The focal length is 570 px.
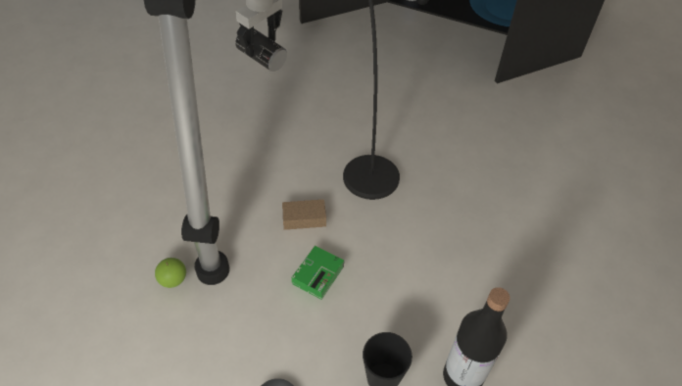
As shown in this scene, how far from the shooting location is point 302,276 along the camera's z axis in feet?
3.815

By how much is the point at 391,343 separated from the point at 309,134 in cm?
63.2

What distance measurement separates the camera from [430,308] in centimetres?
115.3

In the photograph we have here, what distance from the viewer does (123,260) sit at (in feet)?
3.989

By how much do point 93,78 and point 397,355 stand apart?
1.146 meters

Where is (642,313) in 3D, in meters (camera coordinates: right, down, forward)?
(0.616, 0.247, 1.151)

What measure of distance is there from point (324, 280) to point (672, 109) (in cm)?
111.1

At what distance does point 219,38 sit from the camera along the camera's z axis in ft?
5.633

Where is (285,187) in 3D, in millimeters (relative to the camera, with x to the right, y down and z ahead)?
(-132, -13, 1349)

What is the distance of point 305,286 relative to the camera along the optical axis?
45.58 inches

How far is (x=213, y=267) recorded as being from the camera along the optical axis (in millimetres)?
1155

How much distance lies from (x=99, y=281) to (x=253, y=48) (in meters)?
0.633

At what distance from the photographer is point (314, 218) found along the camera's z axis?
4.105 ft

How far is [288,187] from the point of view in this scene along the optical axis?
134.9 cm

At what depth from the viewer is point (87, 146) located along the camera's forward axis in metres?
1.424

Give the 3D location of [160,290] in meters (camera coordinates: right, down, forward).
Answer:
(-0.370, 0.199, 1.171)

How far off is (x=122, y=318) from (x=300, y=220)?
1.330ft
